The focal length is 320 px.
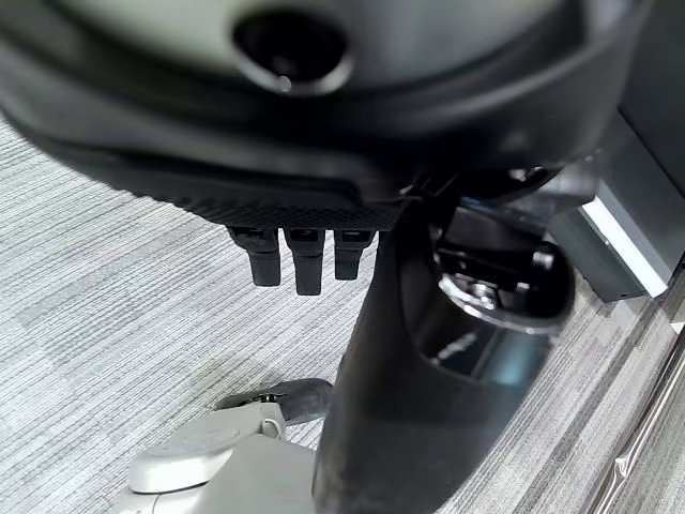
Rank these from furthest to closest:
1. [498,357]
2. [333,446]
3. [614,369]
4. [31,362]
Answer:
[614,369] → [31,362] → [333,446] → [498,357]

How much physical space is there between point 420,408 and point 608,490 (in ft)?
3.392

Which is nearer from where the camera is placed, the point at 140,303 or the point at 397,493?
the point at 397,493

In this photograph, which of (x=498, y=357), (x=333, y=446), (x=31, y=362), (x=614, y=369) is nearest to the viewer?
(x=498, y=357)

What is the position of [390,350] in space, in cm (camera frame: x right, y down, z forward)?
(0.7, 1.6, 6.6)

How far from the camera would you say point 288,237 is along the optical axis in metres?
0.139

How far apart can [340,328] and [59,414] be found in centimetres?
44.0

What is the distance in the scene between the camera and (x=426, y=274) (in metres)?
0.061

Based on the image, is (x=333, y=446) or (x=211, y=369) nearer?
(x=333, y=446)

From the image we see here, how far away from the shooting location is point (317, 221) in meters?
0.090

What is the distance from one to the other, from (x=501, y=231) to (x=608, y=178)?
99.0cm

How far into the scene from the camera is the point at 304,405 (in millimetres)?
539

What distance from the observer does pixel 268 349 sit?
22.49 inches

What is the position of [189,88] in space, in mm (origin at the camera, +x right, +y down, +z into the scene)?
(-25, -27, 49)

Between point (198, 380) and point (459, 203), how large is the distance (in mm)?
577

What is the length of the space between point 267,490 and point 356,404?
128 millimetres

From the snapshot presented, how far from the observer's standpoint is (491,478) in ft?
2.154

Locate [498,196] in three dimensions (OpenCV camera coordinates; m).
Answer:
(0.028, -0.014, 0.064)

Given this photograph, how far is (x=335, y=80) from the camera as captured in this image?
4.8 cm

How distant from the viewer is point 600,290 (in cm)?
90.6

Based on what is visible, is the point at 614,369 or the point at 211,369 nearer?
the point at 211,369

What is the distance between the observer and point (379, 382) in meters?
0.069

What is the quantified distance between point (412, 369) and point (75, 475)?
2.100 ft
